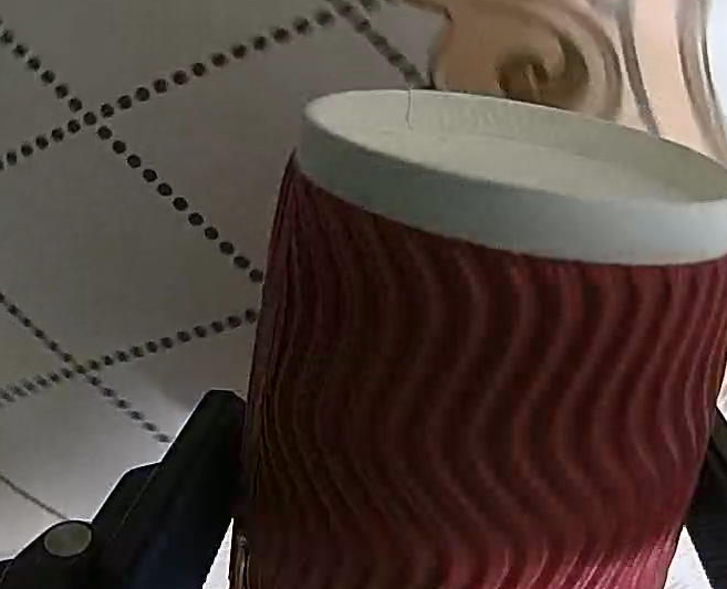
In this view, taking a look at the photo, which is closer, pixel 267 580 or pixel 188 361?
pixel 267 580

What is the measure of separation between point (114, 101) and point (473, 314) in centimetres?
11.1

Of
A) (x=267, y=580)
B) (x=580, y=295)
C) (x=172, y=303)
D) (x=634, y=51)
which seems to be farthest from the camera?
(x=172, y=303)

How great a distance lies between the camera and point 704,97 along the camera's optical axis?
13.9 centimetres

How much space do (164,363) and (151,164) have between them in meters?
0.054

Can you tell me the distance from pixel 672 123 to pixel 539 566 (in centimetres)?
11.0

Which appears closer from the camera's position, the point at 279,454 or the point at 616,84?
the point at 279,454

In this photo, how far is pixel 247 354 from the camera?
173 millimetres

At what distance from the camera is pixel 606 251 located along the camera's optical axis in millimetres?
67

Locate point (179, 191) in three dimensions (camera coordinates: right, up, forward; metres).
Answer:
(-0.043, 0.023, 0.154)

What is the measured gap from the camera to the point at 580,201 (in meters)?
0.065

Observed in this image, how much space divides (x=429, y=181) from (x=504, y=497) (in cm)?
3.7

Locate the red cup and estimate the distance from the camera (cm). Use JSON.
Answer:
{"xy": [470, 465], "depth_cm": 7.4}

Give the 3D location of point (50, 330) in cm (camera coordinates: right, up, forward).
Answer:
(-8.6, -1.2, 17.2)

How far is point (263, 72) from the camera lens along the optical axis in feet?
0.461

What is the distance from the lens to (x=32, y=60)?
141 mm

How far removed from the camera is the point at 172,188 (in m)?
0.153

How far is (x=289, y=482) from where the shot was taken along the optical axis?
0.086 meters
